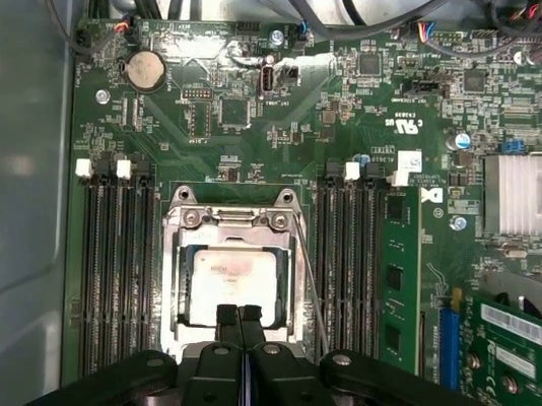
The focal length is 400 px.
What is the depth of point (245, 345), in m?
0.122
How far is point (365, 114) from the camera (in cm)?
21.9
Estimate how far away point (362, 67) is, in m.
0.220
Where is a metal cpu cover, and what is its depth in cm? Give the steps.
Pixel: (226, 254)
Opposite edges: (163, 270), (303, 273)
Size in pixels = √((303 − 163)² + (273 − 270)²) = 140 px
Actual size ≈ 7.4 cm
Depth = focal length × actual size ÷ size in pixels = 400 × 7.4 ÷ 140 = 21.1 cm
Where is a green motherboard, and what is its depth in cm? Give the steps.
Pixel: (378, 131)
Opposite edges: (69, 198), (487, 218)
Size in pixels = √((487 − 69)² + (218 − 198)²) = 418 px
Actual size ≈ 22.6 cm
Depth = focal length × actual size ÷ size in pixels = 400 × 22.6 ÷ 418 = 21.6 cm
